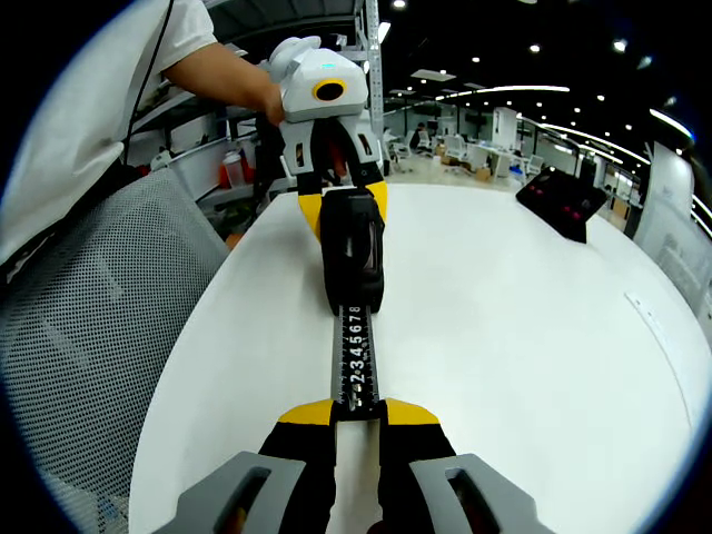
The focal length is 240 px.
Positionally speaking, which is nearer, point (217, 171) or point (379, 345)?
point (379, 345)

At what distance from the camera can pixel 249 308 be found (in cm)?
19.9

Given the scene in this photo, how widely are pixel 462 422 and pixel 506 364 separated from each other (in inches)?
2.27

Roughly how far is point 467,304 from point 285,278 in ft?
0.588

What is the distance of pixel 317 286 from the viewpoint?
225mm

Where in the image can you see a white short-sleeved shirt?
(101,90)

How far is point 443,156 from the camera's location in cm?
396.7

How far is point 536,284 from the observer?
0.664 feet

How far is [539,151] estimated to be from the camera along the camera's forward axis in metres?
3.612

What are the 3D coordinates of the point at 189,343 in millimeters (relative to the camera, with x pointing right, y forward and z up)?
(-147, 162, -53)

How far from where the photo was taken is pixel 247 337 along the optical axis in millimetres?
170

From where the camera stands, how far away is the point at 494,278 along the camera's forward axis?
0.700ft

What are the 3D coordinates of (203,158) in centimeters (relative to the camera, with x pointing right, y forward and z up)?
(-81.6, 91.0, 65.1)

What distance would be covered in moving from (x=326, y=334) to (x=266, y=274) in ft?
0.380

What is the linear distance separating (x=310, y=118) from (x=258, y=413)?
24.4 centimetres

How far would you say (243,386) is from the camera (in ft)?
0.438

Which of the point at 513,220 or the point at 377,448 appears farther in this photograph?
the point at 513,220

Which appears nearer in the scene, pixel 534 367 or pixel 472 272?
pixel 534 367
